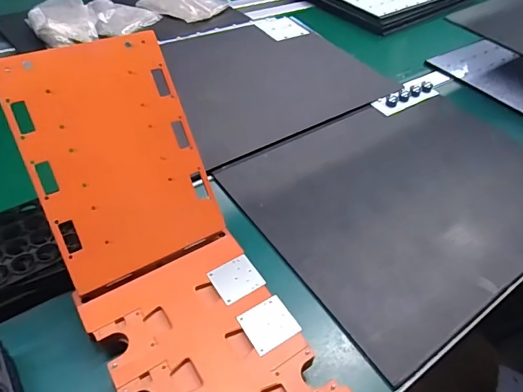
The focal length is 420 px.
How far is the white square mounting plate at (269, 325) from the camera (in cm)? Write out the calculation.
Endpoints: (247, 338), (289, 311)
Real size ≈ 4.8 cm
Size in the image = √((289 - 247)² + (338 - 311)²) = 50 px
Distance = focal length · real size / size in the image = 420 · 4.8 / 50 = 40.3 cm
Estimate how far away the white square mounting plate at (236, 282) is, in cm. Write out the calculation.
Endpoints: (216, 290), (255, 268)
Real size ≈ 4.8 cm
Size in the image = √((255 - 216)² + (290 - 268)²) = 45 px
Distance = focal length · real size / size in the image = 420 · 4.8 / 45 = 44.8 cm
